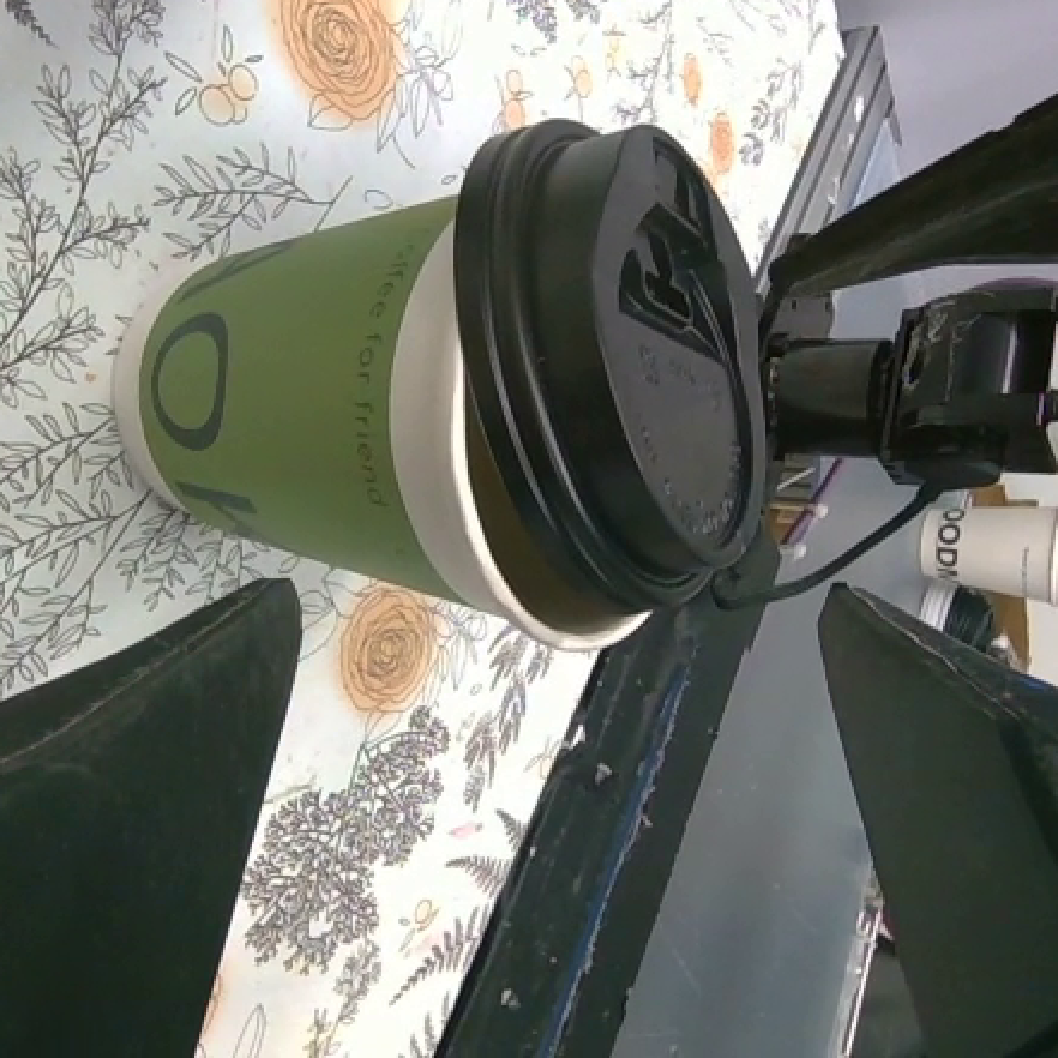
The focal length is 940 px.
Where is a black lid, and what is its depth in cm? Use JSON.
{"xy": [605, 303], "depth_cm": 13.4}
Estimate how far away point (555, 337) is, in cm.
13.2
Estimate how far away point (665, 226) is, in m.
0.163
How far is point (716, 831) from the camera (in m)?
0.495
